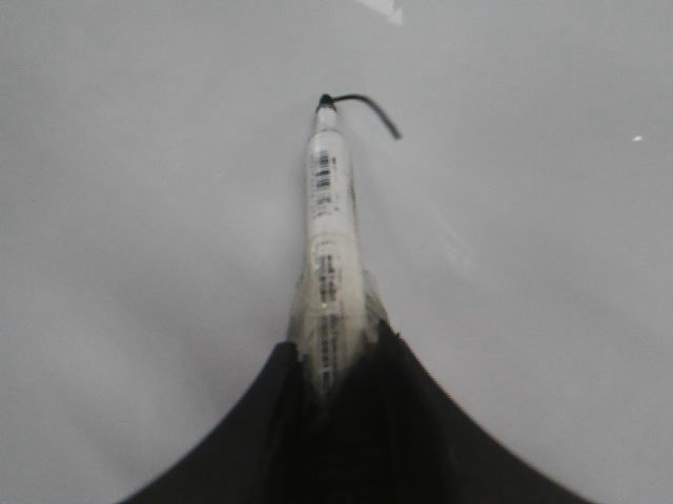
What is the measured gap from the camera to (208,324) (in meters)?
0.216

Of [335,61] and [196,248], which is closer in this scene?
[335,61]

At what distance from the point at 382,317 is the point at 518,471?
0.100 meters

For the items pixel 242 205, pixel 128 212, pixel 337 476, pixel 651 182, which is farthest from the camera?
pixel 128 212

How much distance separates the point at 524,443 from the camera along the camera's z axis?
0.536 ft

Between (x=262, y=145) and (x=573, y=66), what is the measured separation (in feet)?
0.349

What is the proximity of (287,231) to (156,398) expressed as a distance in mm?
104

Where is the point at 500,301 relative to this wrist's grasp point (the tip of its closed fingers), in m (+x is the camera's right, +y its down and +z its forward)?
(0.049, -0.013, 0.045)

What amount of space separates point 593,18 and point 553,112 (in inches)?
1.15

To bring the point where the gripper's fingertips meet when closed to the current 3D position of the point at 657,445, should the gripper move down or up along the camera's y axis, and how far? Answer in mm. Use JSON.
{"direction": "down", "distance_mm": 27}

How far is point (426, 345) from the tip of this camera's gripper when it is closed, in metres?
0.063

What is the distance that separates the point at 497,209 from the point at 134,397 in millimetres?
180

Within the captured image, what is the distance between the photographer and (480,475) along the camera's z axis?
0.066 meters

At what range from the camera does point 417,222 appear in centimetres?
16.9

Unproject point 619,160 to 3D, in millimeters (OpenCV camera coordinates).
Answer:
(83, -23, 152)

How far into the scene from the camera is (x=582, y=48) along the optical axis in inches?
6.12

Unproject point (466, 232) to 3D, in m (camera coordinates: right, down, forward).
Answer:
(0.042, -0.002, 0.163)

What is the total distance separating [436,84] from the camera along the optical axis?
170mm

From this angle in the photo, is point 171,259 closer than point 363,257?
No

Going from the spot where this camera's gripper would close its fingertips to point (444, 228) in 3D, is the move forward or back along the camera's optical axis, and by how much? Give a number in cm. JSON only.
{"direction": "forward", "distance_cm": 4.8}

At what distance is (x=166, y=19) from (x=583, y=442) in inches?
8.24

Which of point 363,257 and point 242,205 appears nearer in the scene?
point 363,257

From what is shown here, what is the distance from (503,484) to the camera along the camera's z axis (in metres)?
0.068

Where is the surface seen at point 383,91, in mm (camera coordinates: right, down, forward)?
(17, -50, 175)

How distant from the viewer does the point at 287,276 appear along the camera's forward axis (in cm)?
19.7

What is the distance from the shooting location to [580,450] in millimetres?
157

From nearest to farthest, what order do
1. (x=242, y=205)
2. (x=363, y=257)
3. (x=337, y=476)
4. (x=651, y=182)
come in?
1. (x=337, y=476)
2. (x=651, y=182)
3. (x=363, y=257)
4. (x=242, y=205)
